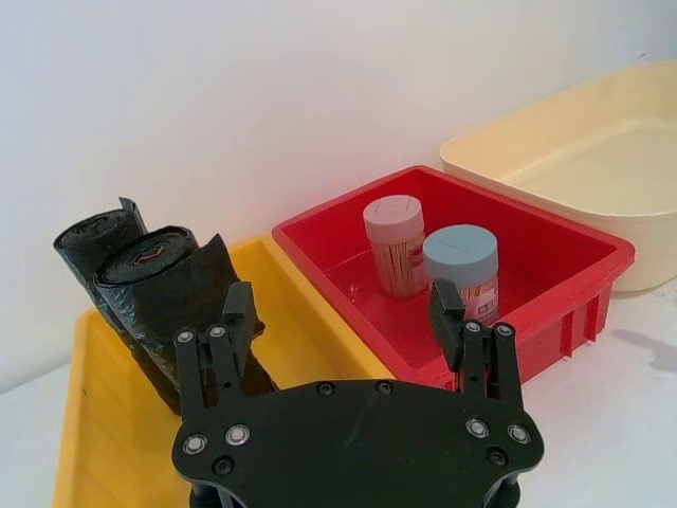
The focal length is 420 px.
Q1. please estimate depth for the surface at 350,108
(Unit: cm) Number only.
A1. 48.5

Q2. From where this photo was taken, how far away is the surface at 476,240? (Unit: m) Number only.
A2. 0.307

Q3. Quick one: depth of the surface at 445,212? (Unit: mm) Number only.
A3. 452

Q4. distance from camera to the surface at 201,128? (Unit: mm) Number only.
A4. 422

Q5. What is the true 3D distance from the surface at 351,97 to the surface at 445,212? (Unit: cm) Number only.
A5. 17.1

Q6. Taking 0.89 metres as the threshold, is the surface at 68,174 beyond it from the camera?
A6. No

